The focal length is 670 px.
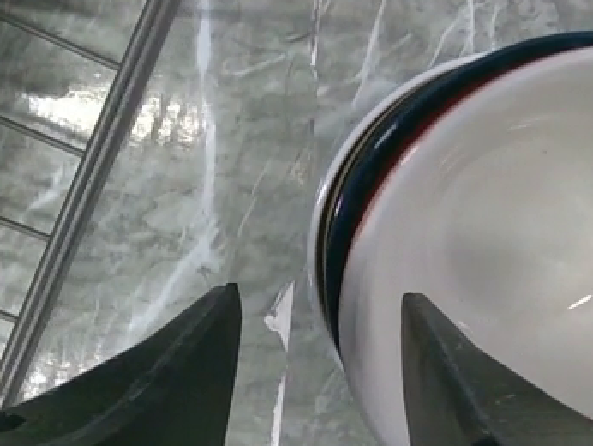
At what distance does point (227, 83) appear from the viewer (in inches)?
9.67

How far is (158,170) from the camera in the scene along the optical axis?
248 mm

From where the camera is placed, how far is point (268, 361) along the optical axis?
26.0 centimetres

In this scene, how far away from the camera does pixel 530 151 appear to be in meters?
0.186

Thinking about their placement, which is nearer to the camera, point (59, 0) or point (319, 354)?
point (59, 0)

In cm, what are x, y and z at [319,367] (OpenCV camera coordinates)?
(0.9, 5.6, 26.1)

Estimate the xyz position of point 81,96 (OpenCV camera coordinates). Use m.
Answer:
(-0.076, -0.045, 0.243)

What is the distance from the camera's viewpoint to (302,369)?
261 millimetres

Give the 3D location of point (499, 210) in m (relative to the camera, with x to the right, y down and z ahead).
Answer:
(0.060, -0.004, 0.193)

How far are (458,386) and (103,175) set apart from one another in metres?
0.186

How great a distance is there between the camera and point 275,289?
25.6 cm

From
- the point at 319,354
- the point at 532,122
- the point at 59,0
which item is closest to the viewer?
the point at 532,122

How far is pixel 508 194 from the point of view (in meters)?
0.191

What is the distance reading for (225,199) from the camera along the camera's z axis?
0.823ft

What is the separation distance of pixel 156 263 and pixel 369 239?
0.440 ft

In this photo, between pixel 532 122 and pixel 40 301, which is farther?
pixel 40 301

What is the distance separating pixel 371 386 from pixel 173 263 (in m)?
0.122

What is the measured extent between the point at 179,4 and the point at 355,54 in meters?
0.065

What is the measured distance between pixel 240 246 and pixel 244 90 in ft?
0.188

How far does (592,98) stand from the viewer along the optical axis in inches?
6.25

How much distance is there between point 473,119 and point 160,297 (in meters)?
0.154

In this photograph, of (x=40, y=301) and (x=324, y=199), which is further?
(x=40, y=301)

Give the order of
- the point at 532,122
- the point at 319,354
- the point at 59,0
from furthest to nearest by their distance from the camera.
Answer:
1. the point at 319,354
2. the point at 59,0
3. the point at 532,122
